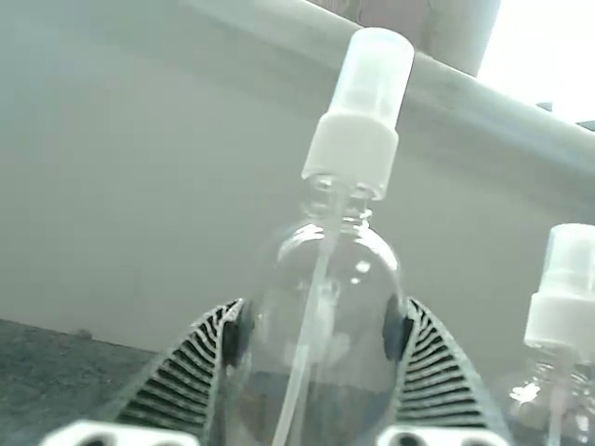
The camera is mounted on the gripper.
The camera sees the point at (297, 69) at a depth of 327 mm.
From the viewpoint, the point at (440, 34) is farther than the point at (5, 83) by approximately 113 mm.
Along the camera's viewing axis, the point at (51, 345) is 249 mm out.
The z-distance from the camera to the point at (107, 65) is 295 mm.
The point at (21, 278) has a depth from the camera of 293 mm.
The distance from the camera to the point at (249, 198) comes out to 325 mm.
